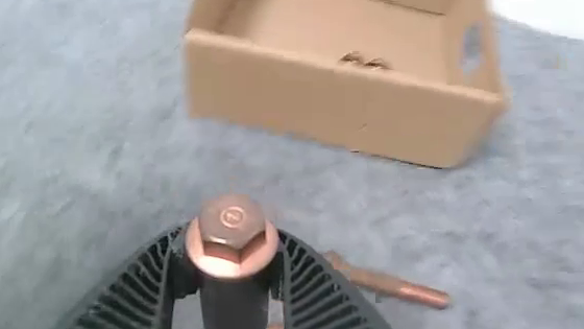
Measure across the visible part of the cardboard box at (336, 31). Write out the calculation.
Real span ≈ 19.8 cm
Endpoints: (193, 2), (497, 64)
Span in the image = √((497 - 193)² + (64 - 2)²) = 310 px
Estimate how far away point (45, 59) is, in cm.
34.5
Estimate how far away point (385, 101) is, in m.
0.276
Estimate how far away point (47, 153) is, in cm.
29.5
